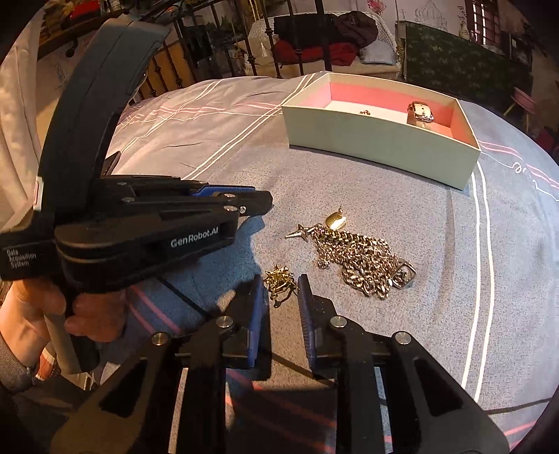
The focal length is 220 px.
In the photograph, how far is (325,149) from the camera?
21.3cm

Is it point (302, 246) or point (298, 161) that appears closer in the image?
point (302, 246)

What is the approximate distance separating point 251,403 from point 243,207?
116 mm

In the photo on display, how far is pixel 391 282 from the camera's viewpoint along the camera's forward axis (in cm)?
11.7

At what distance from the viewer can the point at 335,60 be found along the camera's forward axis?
1048mm

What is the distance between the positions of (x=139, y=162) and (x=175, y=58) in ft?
3.175

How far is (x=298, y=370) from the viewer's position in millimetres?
94

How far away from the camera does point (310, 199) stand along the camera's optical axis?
17.3 cm

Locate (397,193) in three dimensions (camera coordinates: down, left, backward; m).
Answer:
(-0.027, -0.101, -0.163)

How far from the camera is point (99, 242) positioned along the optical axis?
0.048 m

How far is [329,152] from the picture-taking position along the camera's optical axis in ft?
0.696

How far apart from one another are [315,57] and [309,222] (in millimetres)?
1475

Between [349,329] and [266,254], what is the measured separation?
8.5 centimetres

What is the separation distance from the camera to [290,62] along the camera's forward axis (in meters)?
1.140

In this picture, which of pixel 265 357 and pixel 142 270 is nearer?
pixel 142 270

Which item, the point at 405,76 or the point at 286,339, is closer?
the point at 286,339

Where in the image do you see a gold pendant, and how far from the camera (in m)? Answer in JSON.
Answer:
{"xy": [336, 221], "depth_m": 0.155}

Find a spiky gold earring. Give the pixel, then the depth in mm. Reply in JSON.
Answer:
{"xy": [280, 281], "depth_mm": 129}

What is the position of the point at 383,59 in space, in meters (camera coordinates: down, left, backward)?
(-1.080, -0.678, -0.957)
